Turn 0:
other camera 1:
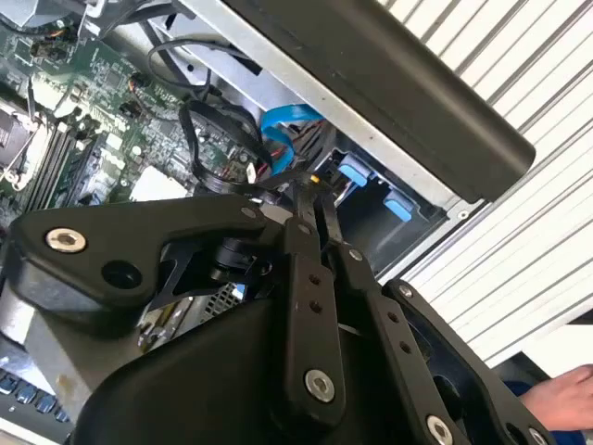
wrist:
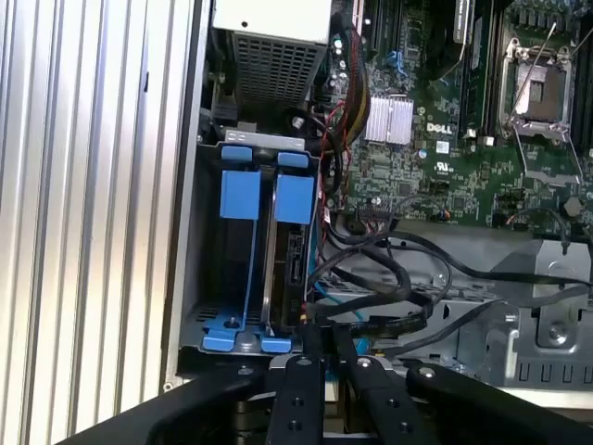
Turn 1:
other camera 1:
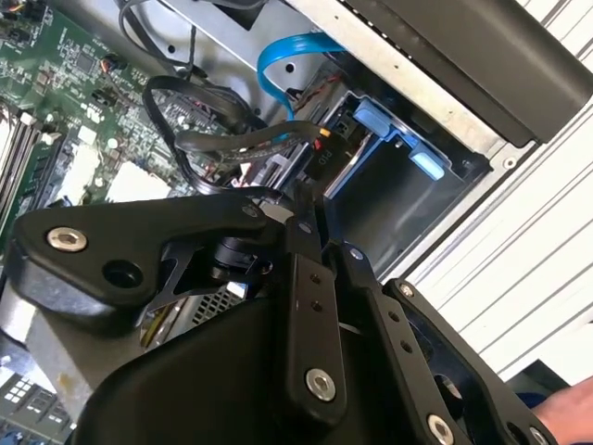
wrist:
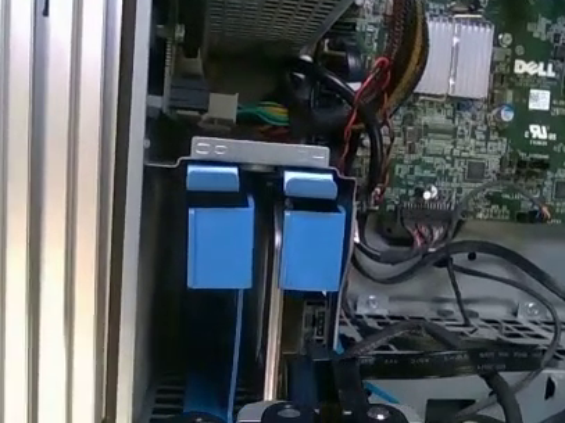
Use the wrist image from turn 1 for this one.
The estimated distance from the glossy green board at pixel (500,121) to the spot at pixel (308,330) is 20.5 cm.
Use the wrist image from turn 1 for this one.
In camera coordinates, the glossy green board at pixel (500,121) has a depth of 32.4 cm.
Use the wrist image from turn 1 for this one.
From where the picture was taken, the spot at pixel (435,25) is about 30.7 cm away.
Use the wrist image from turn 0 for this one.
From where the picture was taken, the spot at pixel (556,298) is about 25.0 cm away.
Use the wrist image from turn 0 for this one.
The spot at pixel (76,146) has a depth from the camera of 33.2 cm.
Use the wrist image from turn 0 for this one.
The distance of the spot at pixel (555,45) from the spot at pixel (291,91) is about 29.9 cm.
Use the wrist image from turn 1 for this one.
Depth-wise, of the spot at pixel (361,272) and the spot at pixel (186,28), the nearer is the spot at pixel (186,28).
